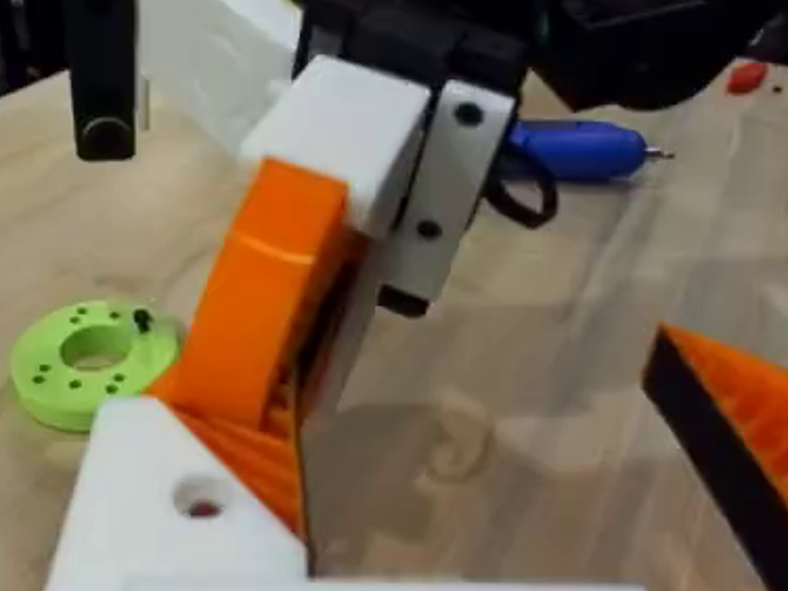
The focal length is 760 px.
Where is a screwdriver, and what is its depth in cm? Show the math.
Location: (594, 151)
Edges: (589, 122), (589, 183)
Size in pixels = 183 − 122 = 61 px
True size ≈ 4.7 cm
Depth = focal length × true size ÷ size in pixels = 760 × 4.7 ÷ 61 = 58.6 cm
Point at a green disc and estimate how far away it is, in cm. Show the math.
Location: (95, 351)
Edges: (23, 403), (154, 312)
Size in pixels = √((154 − 23)² + (403 − 312)²) = 160 px
True size ≈ 8.5 cm
Depth = focal length × true size ÷ size in pixels = 760 × 8.5 ÷ 160 = 40.4 cm
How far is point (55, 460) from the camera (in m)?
0.374
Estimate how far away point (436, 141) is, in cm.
20.5
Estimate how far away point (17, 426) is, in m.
0.391
